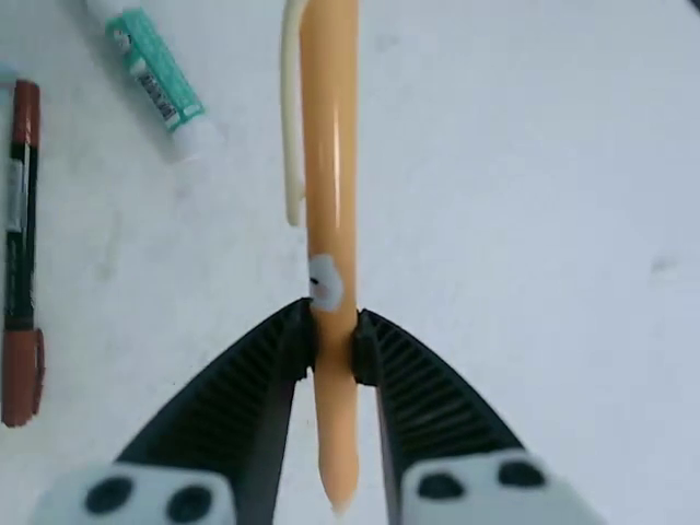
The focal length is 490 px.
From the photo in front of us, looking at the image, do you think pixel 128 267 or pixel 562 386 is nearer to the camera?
pixel 128 267

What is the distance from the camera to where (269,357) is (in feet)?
0.365

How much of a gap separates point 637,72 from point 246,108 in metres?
0.277

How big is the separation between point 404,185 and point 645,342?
0.219 m

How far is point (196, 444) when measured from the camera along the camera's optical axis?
85mm

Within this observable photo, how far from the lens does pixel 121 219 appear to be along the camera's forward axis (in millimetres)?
235

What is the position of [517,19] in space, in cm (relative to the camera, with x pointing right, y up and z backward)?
(10.0, 15.4, -31.3)

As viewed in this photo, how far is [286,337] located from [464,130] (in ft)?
0.736

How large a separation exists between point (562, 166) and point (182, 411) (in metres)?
0.304

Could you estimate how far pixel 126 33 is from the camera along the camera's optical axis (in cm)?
22.1

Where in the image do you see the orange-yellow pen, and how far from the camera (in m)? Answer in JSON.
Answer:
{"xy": [328, 165], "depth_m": 0.107}

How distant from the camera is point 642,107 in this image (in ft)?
1.155

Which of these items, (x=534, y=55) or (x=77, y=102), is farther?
(x=534, y=55)

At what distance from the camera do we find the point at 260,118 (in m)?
0.258

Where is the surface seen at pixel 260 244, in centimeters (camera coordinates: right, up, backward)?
(-5.2, 1.0, -25.9)

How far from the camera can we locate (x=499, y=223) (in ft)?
1.025

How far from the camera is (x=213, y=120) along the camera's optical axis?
248 millimetres
